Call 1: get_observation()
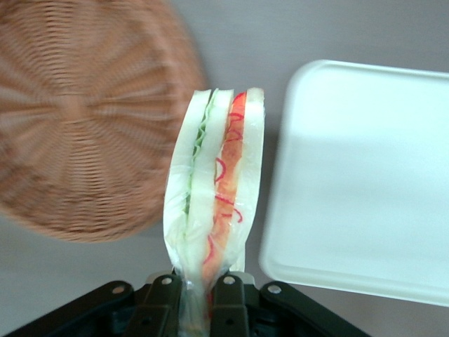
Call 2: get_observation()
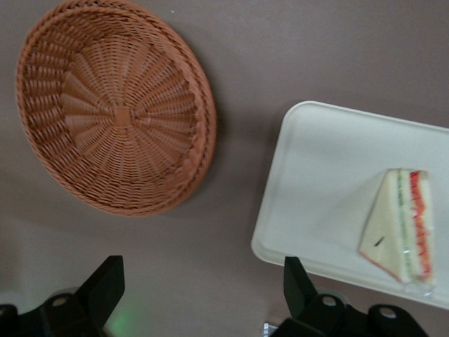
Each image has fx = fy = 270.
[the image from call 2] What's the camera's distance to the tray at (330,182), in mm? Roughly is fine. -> 396 mm
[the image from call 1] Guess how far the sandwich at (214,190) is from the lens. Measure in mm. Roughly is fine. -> 134 mm
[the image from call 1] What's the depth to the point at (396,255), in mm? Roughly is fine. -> 331 mm
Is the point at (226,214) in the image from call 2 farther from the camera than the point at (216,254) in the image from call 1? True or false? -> true
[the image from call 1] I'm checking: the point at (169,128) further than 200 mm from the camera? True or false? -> true
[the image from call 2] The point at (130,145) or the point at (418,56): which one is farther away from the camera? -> the point at (130,145)
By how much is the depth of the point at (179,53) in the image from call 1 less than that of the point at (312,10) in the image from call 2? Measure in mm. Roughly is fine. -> 98 mm
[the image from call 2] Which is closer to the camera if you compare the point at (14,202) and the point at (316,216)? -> the point at (316,216)
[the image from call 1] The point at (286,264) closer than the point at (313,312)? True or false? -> false
